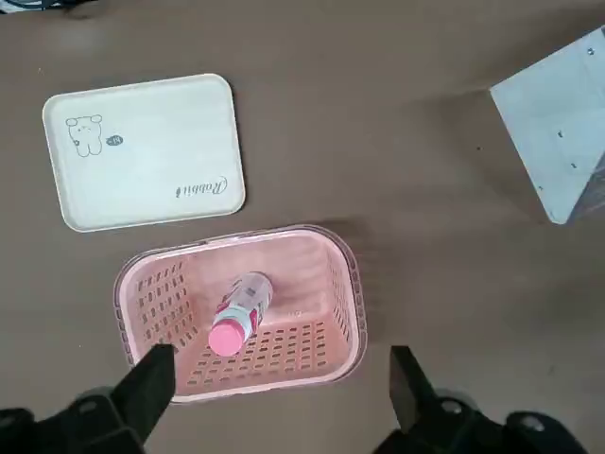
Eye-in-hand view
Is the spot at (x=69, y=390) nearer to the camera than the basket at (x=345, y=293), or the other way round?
The nearer one is the basket at (x=345, y=293).
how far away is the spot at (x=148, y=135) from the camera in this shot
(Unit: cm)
Maybe 58.6 cm.
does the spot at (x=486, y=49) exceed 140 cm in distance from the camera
no
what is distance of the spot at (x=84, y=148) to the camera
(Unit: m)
Somewhere near 0.591 m.
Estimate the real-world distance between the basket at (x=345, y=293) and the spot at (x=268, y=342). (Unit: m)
About 0.189 m, straight-line.
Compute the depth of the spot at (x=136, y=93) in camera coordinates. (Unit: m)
It's about 0.578 m away.
